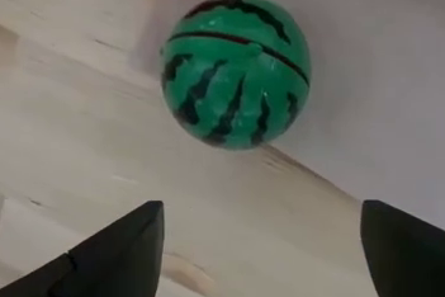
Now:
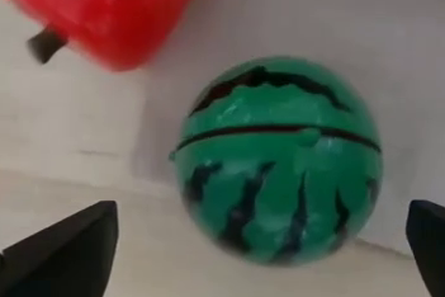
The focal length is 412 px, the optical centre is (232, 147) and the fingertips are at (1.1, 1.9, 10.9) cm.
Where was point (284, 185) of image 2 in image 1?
[229, 80]
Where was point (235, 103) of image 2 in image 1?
[215, 19]
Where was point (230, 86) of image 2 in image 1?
[213, 5]
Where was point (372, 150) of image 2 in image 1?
[297, 74]
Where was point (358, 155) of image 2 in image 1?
[285, 73]
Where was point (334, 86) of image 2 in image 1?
[284, 23]
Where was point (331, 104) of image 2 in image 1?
[277, 33]
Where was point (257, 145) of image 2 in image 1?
[219, 48]
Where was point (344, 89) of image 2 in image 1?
[290, 27]
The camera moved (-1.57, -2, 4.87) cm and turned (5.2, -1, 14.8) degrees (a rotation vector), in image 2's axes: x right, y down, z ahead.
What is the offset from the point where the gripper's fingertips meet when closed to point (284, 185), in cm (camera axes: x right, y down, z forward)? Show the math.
Same point in image 1: (229, 80)
Lens distortion: small
Corrected for the turn = (229, 80) rotated by (-5.2, 1, -14.8) degrees = (224, 120)
Shift in y = 120 - 185 = -65 px
Pixels from centre = 120 - 147 = -27 px
Depth = (focal length * move down - pixels from centre * move ahead) / shift = (412 * (-2) - (-27) * 4.87) / (-65) = (-824 - (-131.49)) / (-65) = -692.51 / (-65) = 10.7 cm
Right of the camera = (x - centre x) * depth / focal length = (284 - 232) * 10.7 / 412 = 1.4 cm
Down from the camera = (y - centre y) * depth / focal length = (185 - 147) * 10.7 / 412 = 1.0 cm
Offset = (right, down, depth) - fingertips = (1.4, 1.0, 10.7) - (1.1, 1.9, 10.9) = (0.3, -0.9, -0.2) cm
Would the fingertips close on that exact spot? yes
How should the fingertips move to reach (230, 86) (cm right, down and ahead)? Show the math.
Same point in image 1: (213, 5)
Lens distortion: small
Corrected for the turn = (213, 5) rotated by (-5.2, 1, -14.8) degrees = (191, 54)
Shift in x = 191 - 230 = -39 px
Pixels from centre = 191 - 232 = -41 px
Depth = (focal length * move right - pixels from centre * move ahead) / shift = (412 * (-1.57) - (-41) * 4.87) / (-39) = (-646.84 - (-199.67)) / (-39) = -447.17 / (-39) = 11.5 cm
Right of the camera = (x - centre x) * depth / focal length = (230 - 232) * 11.5 / 412 = -0.1 cm
Down from the camera = (y - centre y) * depth / focal length = (86 - 147) * 11.5 / 412 = -1.7 cm
Offset = (right, down, depth) - fingertips = (-0.1, -1.7, 11.5) - (1.1, 1.9, 10.9) = (-1.2, -3.6, 0.6) cm
Would the fingertips close on that exact spot? no
